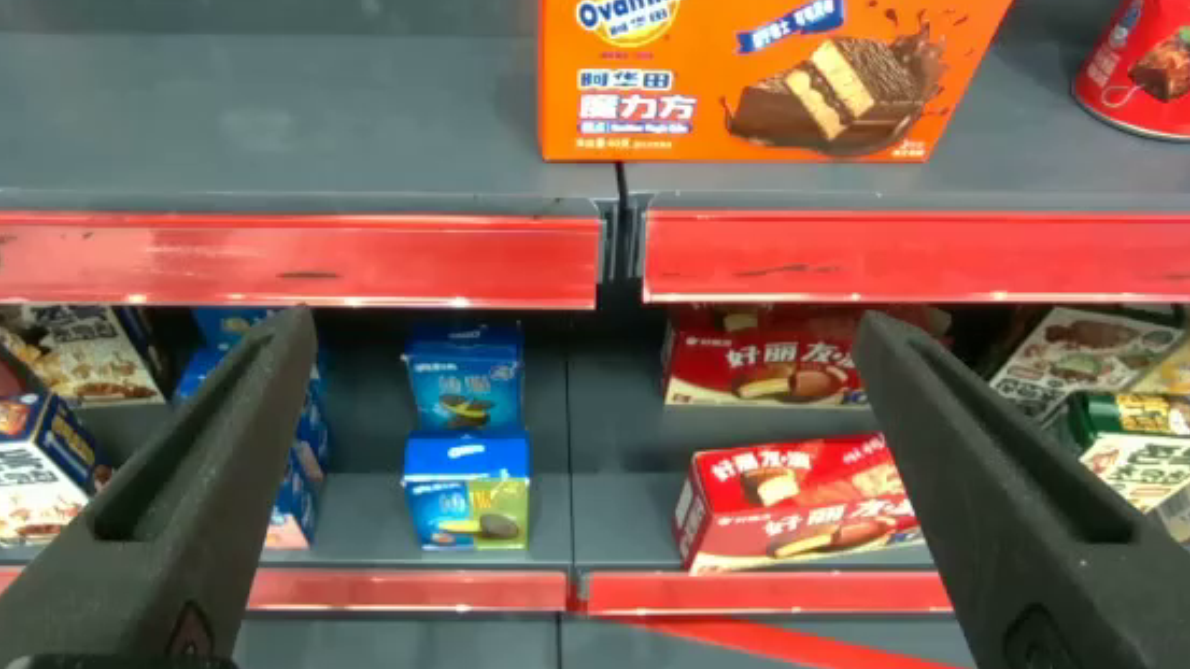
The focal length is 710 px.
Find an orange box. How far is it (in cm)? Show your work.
Location: (749, 63)
Edges: (541, 63), (978, 63)
Size in pixels = 978 - 541 = 437 px
Real size: about 17.4 cm
Depth = focal length * real size / size in pixels = 710 * 17.4 / 437 = 28.3 cm
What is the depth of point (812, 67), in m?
0.29
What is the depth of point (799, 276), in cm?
32.4
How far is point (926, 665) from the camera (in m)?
0.83
